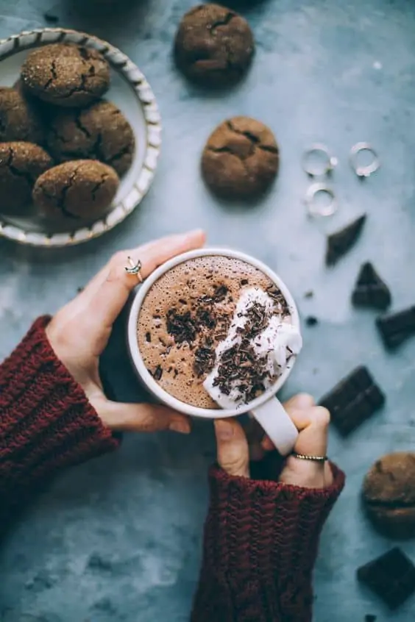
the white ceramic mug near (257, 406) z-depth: 26.2 in.
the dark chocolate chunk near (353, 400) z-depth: 29.8 in.
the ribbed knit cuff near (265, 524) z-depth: 27.9 in.
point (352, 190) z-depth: 30.5 in.
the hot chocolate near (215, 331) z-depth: 26.4 in.
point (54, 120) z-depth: 28.4 in.
